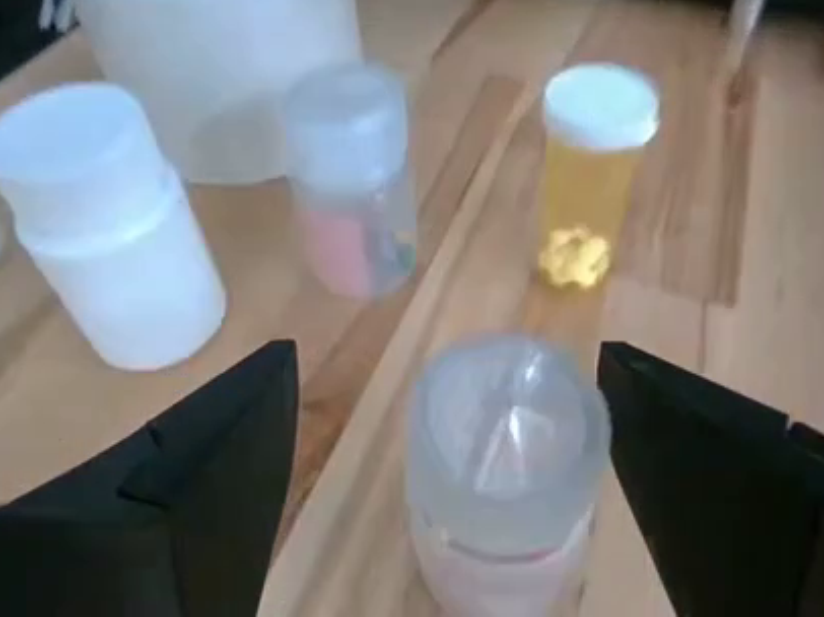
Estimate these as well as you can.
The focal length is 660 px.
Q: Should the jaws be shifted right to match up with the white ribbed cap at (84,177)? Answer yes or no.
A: no
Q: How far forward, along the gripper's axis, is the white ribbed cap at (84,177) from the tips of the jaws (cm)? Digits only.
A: 4
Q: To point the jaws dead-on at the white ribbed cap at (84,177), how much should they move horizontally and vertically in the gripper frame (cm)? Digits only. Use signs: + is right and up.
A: [-8, 2]
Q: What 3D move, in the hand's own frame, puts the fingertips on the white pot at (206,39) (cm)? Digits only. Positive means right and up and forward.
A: [-7, 5, 11]
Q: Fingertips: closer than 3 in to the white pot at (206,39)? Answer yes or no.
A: no
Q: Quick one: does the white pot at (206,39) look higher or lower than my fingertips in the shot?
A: higher
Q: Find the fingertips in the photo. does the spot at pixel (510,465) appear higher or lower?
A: lower
